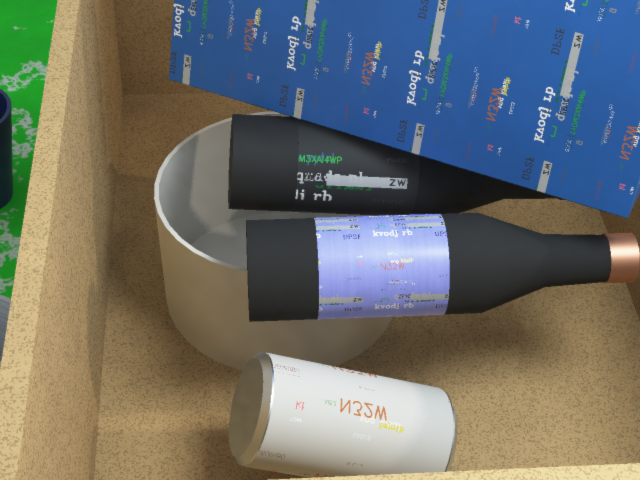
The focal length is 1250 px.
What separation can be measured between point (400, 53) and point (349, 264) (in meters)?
0.13

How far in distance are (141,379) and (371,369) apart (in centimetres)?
15.3

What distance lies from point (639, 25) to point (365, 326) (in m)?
0.28

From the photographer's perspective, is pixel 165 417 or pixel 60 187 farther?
pixel 165 417

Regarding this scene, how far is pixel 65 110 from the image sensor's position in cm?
68.5

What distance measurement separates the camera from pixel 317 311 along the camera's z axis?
721mm

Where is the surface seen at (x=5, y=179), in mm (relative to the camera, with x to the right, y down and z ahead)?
(-237, -46, 941)

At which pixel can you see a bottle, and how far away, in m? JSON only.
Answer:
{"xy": [346, 174], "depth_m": 0.764}

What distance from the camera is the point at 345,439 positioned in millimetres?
702

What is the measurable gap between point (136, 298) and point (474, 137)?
0.944ft

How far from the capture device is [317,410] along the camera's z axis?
697mm

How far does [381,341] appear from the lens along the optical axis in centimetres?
85.7

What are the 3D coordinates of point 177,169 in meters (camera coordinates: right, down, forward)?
(-0.099, -0.049, 0.864)

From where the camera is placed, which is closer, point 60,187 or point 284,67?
point 60,187

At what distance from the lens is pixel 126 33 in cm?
102.3

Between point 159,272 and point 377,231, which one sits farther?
point 159,272

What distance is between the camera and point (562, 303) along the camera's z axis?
88.9 centimetres

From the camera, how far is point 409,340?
0.86m
